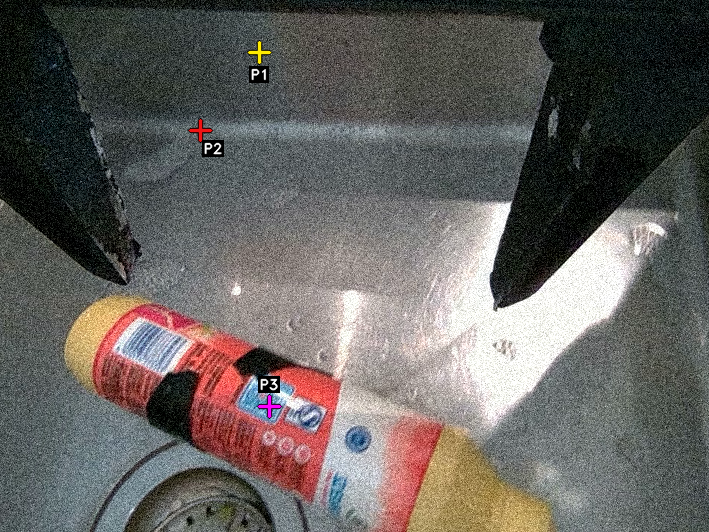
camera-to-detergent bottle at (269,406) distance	20.5 cm
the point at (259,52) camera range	29.4 cm
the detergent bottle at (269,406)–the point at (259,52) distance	21.1 cm
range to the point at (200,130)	35.1 cm
